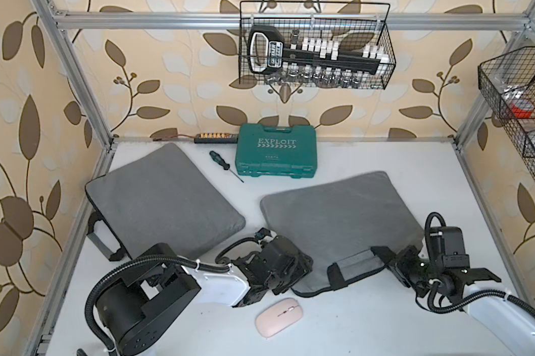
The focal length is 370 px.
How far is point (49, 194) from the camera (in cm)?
96.4
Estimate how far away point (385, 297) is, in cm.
89.7
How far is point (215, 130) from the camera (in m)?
1.222
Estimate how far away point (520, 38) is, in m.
0.955
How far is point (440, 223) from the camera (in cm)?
79.9
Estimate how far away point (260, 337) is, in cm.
84.4
